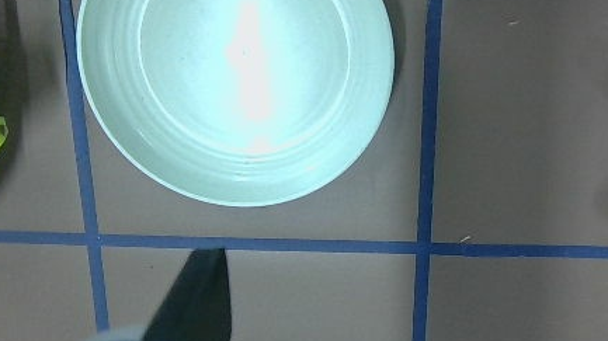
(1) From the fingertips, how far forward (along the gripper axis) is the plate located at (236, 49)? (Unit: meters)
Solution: About 0.273 m along the axis.
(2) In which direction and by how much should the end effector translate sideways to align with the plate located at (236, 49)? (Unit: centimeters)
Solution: About 10.9 cm left.
